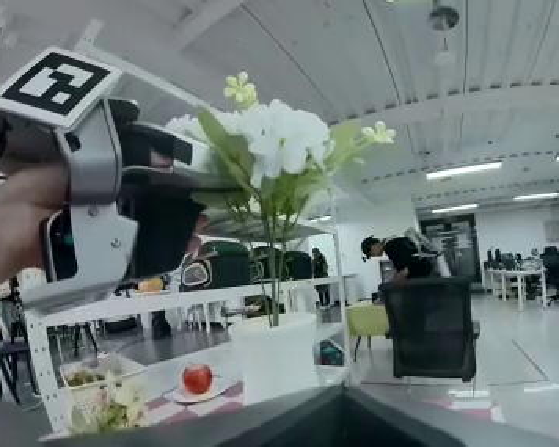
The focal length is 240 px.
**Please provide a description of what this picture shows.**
The picture shows an indoor workspace in which a hand-held device with a square black-and-white marker is near white flowers in a white vase, with a red fruit on a plate, shelving, a black office chair and a person in the background.

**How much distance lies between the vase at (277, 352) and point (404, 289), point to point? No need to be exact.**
4 feet

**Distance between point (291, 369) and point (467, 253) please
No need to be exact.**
19 feet

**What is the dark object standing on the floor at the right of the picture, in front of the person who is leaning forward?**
It is a black office chair.

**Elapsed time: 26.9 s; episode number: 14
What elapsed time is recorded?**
26.9 s

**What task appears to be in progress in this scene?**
Flowers appear to be being arranged in a vase with a hand-held gripper.

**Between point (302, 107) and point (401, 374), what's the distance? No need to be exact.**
9 feet

